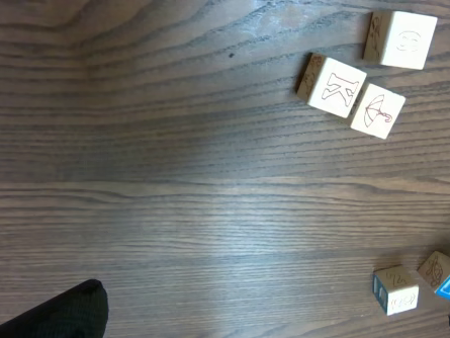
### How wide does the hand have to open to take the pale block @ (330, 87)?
36 mm.

